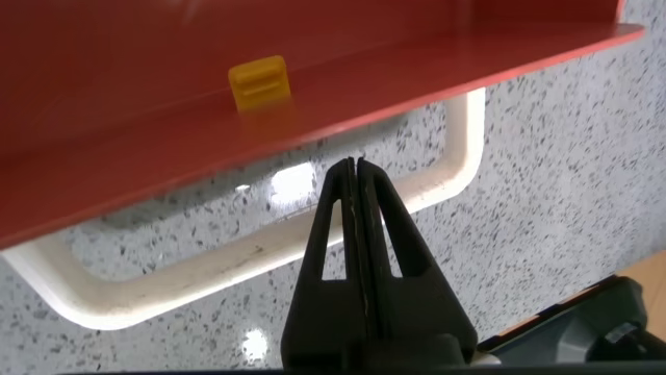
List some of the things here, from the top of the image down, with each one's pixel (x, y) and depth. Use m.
1. yellow plastic block: [254, 84], 0.104 m
2. red shelf: [109, 105], 0.115 m

